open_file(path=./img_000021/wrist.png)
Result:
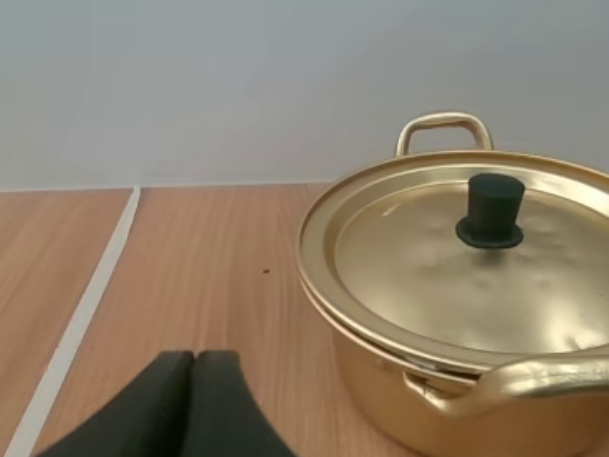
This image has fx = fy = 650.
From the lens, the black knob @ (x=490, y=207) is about 10.6 inches away.
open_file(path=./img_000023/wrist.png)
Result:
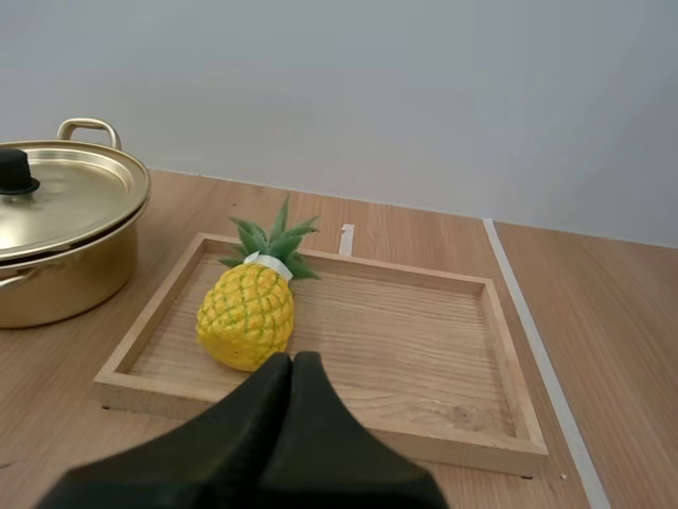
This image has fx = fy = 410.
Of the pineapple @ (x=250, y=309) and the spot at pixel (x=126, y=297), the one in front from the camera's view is the pineapple @ (x=250, y=309).
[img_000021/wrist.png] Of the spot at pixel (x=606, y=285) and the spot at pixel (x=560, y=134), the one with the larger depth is the spot at pixel (x=560, y=134).
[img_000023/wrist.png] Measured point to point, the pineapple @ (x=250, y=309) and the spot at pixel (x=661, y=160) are 18.4 inches apart.
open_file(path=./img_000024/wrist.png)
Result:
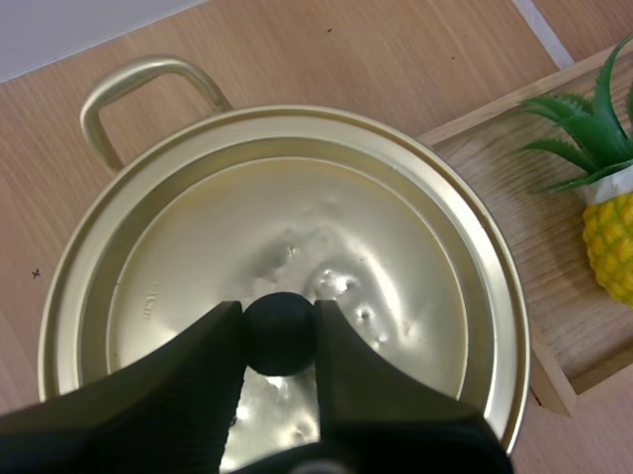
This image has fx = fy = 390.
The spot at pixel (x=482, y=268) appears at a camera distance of 5.7 inches.
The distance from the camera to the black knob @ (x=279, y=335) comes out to 4.8 inches.
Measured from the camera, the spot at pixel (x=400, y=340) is 5.6 inches away.
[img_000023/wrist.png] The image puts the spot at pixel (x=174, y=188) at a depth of 18.4 inches.
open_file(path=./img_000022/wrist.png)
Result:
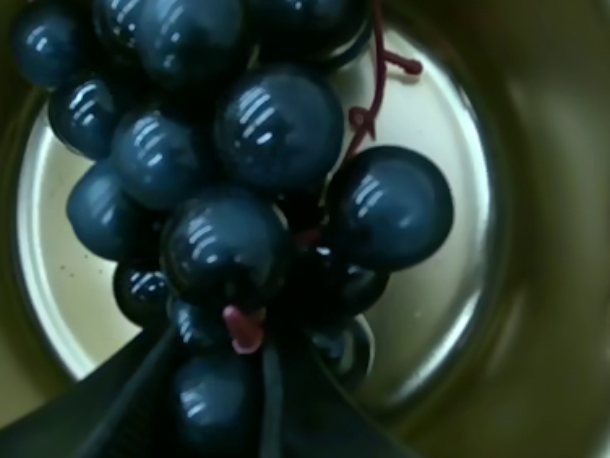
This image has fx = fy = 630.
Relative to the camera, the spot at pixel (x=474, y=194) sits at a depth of 5.9 inches.
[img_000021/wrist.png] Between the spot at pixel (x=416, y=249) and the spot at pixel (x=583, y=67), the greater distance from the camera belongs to the spot at pixel (x=583, y=67).
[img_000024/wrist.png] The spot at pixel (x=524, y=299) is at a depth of 5.5 inches.
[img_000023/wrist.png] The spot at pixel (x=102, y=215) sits 11.0 inches from the camera.
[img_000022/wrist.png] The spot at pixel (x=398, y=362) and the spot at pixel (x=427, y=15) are 3.2 inches apart.
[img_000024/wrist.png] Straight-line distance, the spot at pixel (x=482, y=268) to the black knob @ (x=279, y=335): 3.1 inches.
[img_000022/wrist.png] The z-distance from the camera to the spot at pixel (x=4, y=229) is 6.3 inches.
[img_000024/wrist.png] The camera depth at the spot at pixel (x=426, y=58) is 9.7 inches.
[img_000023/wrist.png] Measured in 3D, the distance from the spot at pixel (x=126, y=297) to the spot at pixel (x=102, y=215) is 2.8 inches.
